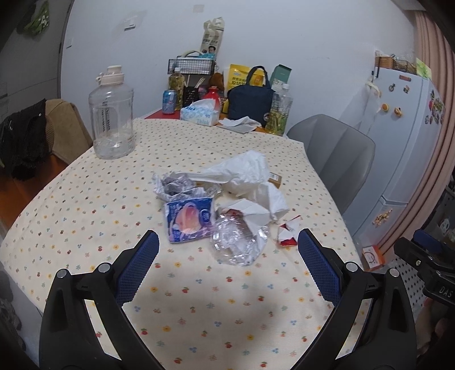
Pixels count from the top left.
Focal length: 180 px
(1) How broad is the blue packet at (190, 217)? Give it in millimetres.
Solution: 65
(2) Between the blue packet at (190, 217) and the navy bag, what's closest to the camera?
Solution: blue packet
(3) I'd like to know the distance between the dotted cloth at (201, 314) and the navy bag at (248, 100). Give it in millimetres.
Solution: 766
